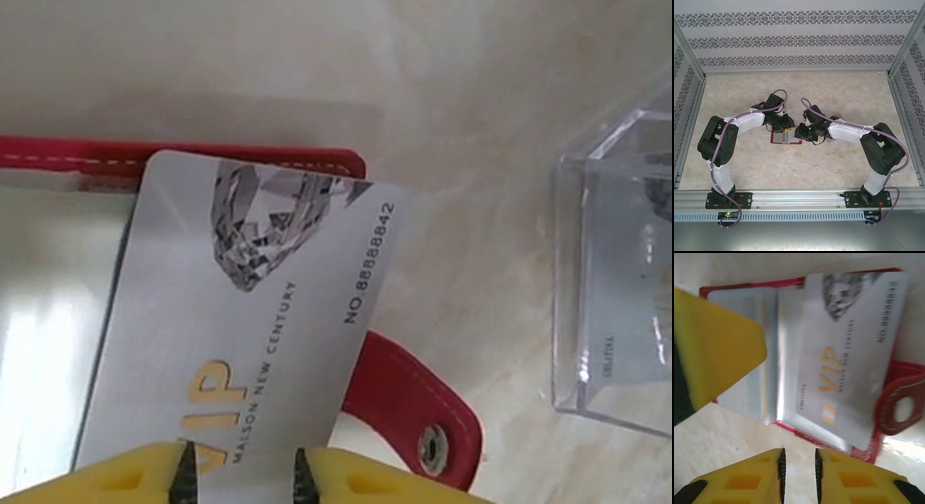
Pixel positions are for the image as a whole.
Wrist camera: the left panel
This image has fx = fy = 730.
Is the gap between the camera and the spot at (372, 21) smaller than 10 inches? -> Yes.
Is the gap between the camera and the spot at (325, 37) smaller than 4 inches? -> No.
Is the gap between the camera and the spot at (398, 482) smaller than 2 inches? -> No.
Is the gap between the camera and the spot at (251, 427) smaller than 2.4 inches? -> No.
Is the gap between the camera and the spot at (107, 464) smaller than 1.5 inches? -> No.
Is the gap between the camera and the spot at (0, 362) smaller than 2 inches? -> No.
